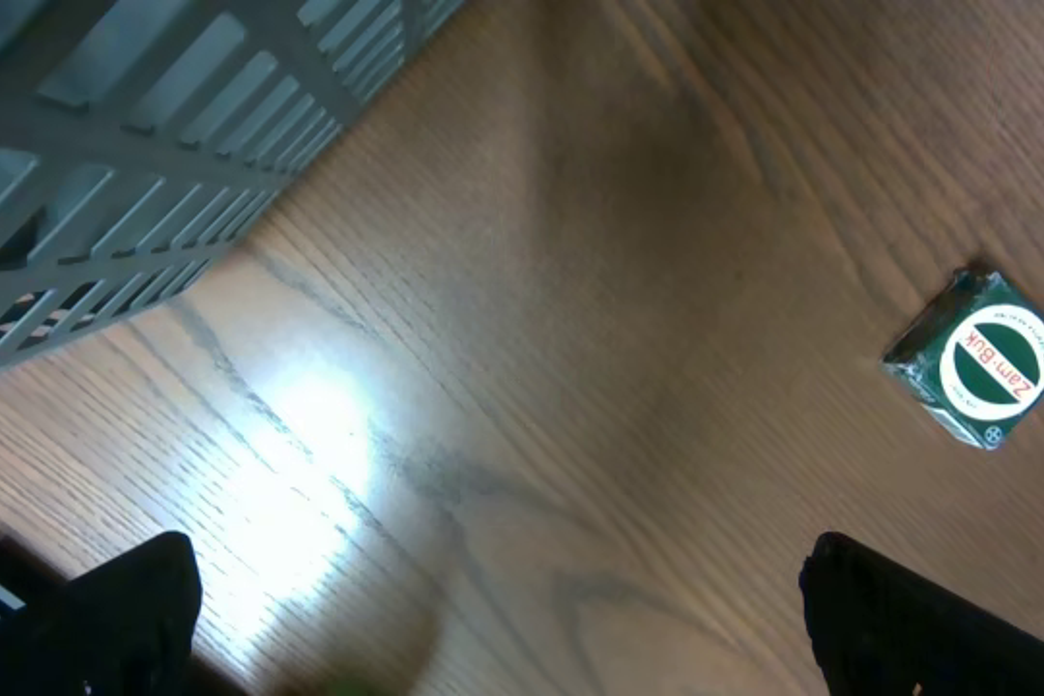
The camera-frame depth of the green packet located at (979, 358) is 301 mm.
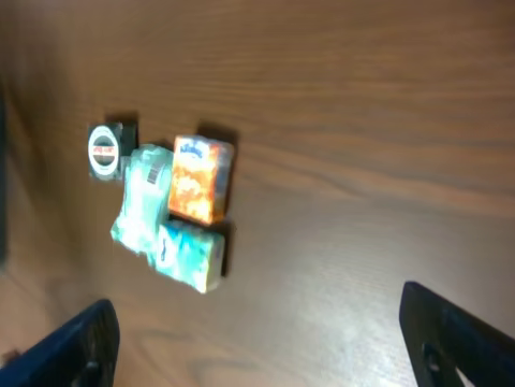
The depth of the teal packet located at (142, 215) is 362 mm.
